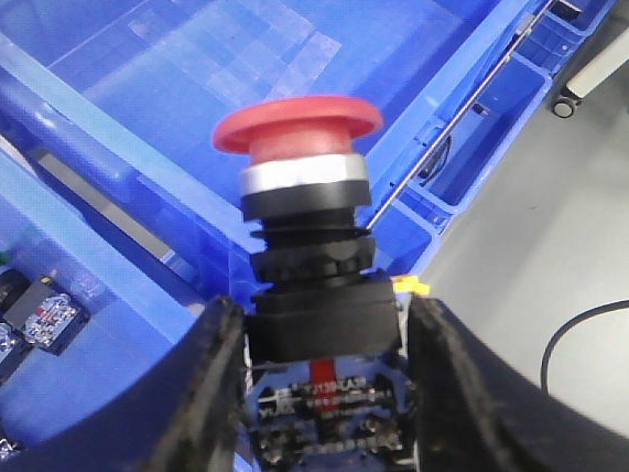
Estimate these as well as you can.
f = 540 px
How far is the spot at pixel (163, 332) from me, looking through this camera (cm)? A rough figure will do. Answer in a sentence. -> From the lens, the spot at pixel (163, 332) is about 26 centimetres away.
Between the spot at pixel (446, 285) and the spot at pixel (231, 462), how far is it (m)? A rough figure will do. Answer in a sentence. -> The distance of the spot at pixel (231, 462) from the spot at pixel (446, 285) is about 1.38 metres.
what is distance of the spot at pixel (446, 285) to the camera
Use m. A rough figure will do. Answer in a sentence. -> The distance from the camera to the spot at pixel (446, 285) is 1.43 metres.
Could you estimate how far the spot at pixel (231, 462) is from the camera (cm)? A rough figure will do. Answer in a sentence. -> In this image, the depth of the spot at pixel (231, 462) is roughly 10 centimetres.
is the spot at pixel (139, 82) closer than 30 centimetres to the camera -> no
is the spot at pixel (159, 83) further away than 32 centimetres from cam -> yes
